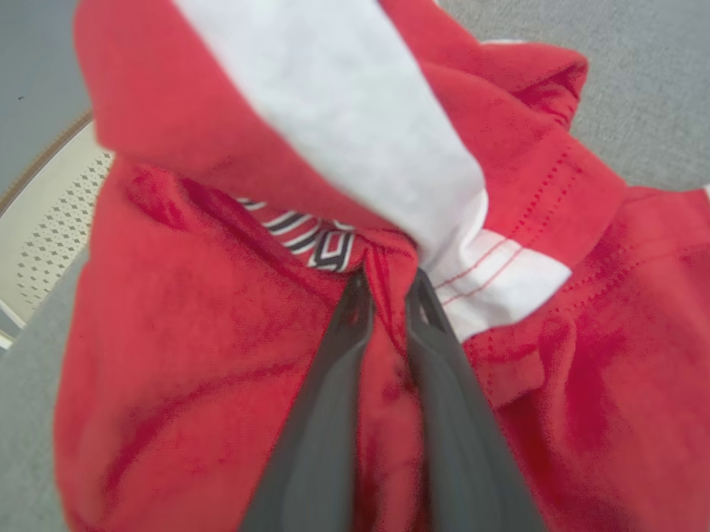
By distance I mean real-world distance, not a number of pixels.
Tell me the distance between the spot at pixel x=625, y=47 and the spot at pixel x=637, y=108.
0.030 m
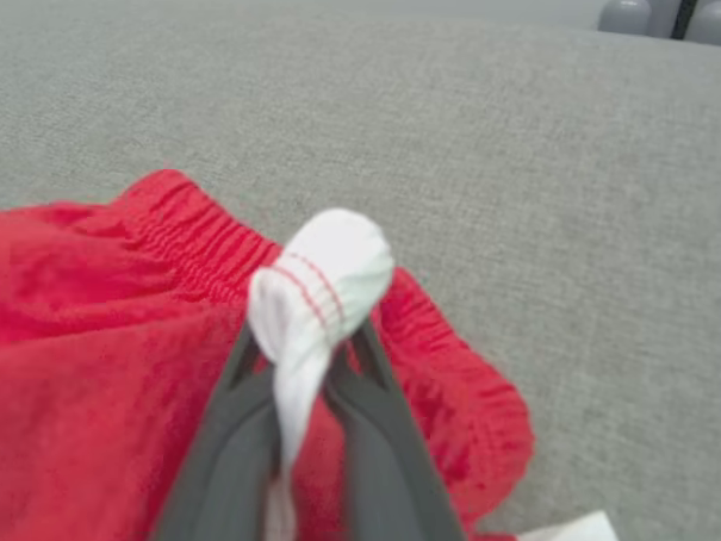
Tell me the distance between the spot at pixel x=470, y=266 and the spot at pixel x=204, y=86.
0.151 m
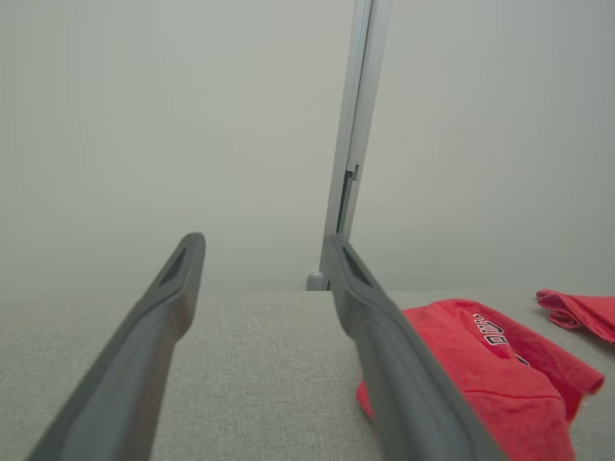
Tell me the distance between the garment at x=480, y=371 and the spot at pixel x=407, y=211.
0.564 m
